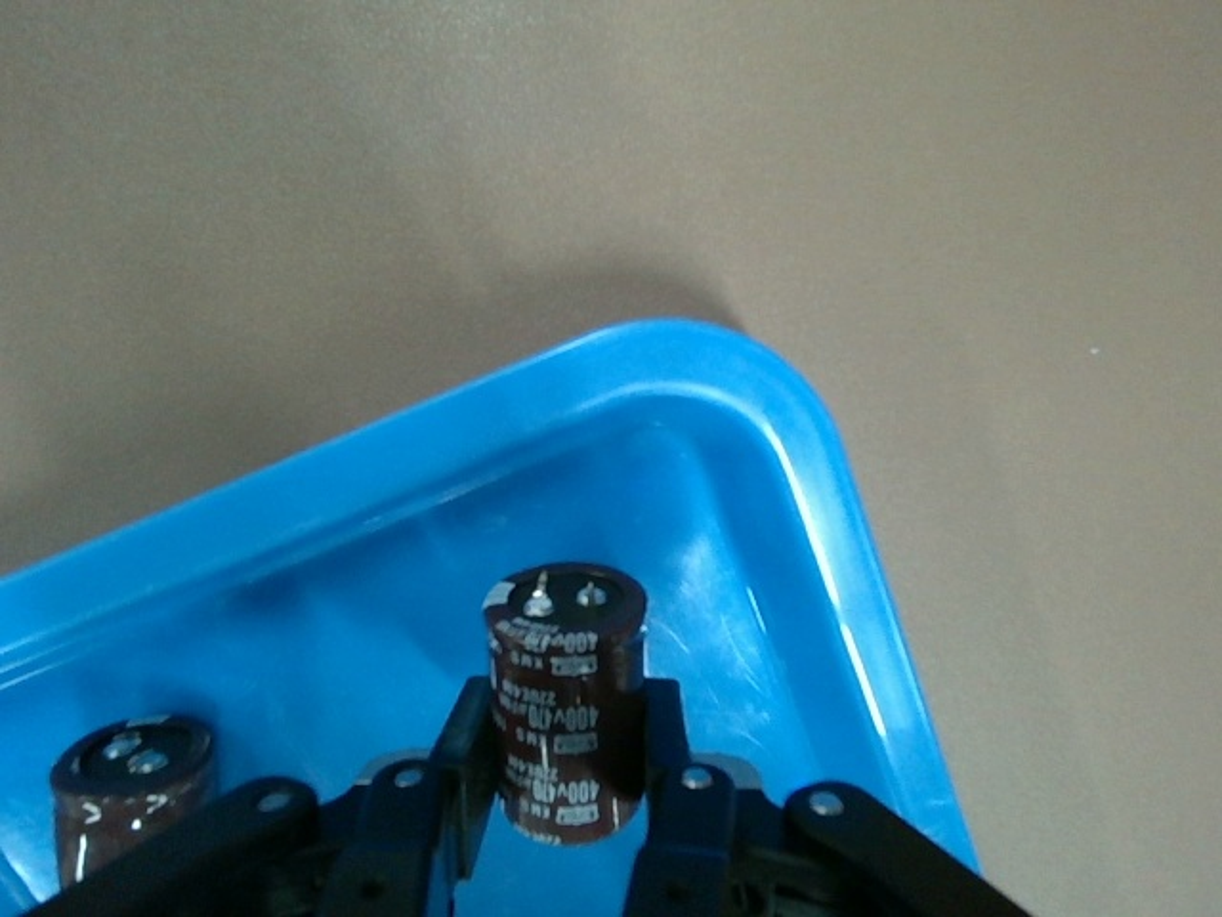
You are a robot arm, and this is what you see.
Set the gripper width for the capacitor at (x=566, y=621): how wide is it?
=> Roughly 2.6cm
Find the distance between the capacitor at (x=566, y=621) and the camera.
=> Roughly 12.6cm
